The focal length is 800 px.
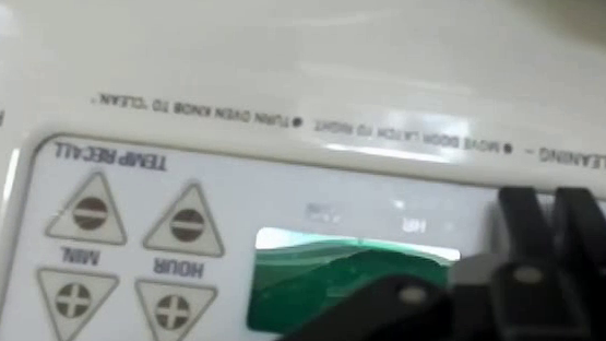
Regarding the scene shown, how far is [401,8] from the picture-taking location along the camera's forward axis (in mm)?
177

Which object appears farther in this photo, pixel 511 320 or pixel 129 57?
pixel 129 57

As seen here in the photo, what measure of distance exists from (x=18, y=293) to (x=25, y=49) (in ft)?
0.168

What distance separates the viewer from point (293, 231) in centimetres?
17.1

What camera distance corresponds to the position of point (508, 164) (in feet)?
0.558

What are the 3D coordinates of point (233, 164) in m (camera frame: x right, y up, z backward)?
(-0.014, 0.001, -0.174)

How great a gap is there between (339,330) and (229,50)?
3.30 inches

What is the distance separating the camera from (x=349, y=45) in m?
0.176

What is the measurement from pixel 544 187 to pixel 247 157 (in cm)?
6.4

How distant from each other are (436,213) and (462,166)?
1.2 centimetres

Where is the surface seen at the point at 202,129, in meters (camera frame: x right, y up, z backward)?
(-0.021, 0.009, -0.174)

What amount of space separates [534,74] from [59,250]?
10.8 centimetres

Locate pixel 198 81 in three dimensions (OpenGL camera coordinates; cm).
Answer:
(-2.2, 1.9, -17.6)

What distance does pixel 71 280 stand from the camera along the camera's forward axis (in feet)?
0.560

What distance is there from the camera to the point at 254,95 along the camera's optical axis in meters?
0.175

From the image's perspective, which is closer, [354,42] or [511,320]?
[511,320]

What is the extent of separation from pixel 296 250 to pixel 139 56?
0.177ft

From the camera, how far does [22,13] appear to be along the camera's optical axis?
7.07 inches

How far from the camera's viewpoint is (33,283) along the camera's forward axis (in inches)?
6.73

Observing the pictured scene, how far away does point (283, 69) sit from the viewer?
0.576ft
